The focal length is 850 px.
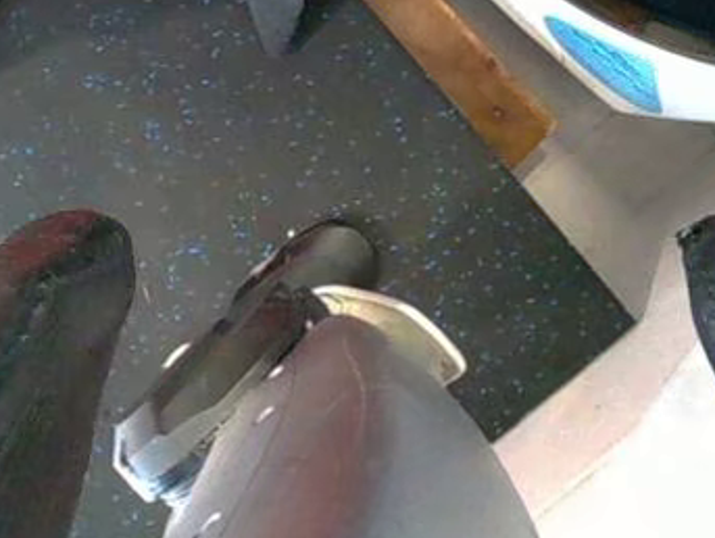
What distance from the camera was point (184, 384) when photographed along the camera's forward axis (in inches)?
10.85

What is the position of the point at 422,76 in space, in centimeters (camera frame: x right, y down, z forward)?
(4.5, -13.7, 59.5)

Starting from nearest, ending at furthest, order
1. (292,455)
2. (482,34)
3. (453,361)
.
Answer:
(292,455) < (453,361) < (482,34)

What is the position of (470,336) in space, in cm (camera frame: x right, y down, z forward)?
(7.9, 4.8, 63.3)

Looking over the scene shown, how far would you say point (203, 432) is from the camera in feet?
0.884

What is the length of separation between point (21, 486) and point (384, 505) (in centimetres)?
8.7

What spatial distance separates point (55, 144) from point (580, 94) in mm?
453

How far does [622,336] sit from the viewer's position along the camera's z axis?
2.112 ft

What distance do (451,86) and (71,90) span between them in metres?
0.289

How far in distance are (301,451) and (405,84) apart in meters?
0.455

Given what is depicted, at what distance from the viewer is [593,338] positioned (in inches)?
25.21

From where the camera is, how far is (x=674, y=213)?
0.740 meters

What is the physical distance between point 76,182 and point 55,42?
0.103 m

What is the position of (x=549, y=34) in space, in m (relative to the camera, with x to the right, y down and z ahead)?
(0.141, -0.174, 0.627)

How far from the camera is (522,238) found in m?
0.621

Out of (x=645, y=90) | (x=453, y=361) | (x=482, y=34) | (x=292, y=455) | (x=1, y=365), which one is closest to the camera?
(x=1, y=365)

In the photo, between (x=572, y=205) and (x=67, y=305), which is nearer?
(x=67, y=305)

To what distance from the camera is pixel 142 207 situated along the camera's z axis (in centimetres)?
60.0

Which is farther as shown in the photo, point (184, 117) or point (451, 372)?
point (184, 117)

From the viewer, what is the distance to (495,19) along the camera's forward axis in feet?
2.344

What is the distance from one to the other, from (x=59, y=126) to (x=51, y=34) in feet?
0.219

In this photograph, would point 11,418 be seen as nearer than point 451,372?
Yes

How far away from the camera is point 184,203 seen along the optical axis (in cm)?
60.1
